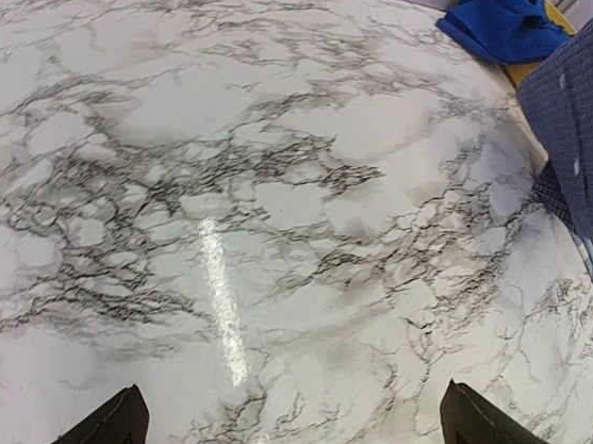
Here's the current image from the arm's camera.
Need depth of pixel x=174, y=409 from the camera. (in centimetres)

Looks like 20 cm.

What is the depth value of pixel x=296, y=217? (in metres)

Maybe 0.28 m.

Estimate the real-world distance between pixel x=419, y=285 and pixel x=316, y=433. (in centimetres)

It's about 15 cm.

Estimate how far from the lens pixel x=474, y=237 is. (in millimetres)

336 mm or so.

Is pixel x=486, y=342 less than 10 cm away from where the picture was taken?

no

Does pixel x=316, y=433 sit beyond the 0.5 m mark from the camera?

no

